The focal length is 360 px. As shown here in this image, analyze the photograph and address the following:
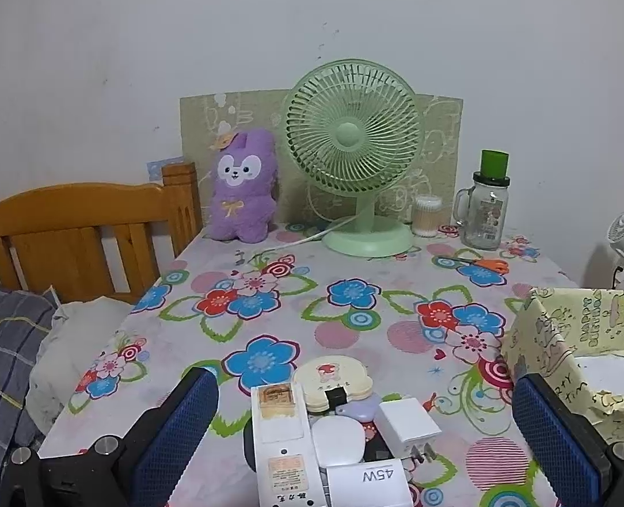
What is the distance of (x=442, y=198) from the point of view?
0.725 meters

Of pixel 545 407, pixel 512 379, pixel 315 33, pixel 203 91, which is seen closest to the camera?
pixel 545 407

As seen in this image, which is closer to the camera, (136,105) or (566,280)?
(566,280)

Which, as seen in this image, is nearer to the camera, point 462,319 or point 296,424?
point 296,424

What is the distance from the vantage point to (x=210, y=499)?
0.216 metres

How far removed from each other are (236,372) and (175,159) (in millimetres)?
546

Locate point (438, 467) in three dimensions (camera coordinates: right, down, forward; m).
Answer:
(0.096, 0.171, 0.232)

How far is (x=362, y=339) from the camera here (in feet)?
1.297

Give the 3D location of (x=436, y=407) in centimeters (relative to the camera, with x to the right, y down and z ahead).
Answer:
(11.2, 14.3, 29.1)

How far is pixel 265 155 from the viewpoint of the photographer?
0.658 m

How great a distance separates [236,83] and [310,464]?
681 millimetres

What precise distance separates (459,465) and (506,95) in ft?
2.314

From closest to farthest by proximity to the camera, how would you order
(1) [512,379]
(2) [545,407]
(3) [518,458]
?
(2) [545,407], (3) [518,458], (1) [512,379]

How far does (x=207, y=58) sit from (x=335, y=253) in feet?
1.589

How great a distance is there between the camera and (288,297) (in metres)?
0.488

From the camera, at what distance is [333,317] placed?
439 mm

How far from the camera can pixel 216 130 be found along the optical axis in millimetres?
699

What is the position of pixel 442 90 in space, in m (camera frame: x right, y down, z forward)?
(0.255, -0.338, 0.631)

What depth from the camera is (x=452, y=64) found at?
0.606 m

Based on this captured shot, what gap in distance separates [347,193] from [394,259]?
0.136 metres

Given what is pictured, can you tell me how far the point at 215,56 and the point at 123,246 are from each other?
48.2 centimetres

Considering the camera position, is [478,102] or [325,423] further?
[478,102]

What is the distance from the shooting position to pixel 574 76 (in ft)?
1.861
